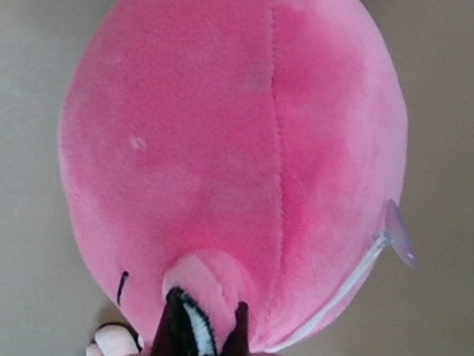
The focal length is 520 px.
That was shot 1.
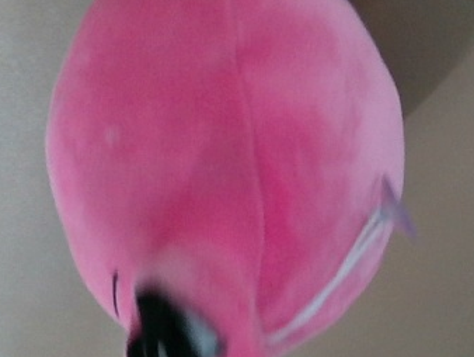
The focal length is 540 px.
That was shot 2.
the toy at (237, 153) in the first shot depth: 0.154 meters
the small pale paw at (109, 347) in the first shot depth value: 0.645 meters
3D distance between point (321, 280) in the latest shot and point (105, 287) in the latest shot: 0.062 meters
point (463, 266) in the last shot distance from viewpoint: 0.393 meters
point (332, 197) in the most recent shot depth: 0.160 meters
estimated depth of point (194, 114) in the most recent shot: 0.150 meters
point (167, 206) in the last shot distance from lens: 0.141 meters
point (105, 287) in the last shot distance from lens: 0.155 meters
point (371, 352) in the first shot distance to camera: 0.788 meters
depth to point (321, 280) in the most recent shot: 0.155 meters
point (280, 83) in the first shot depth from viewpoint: 0.158 meters
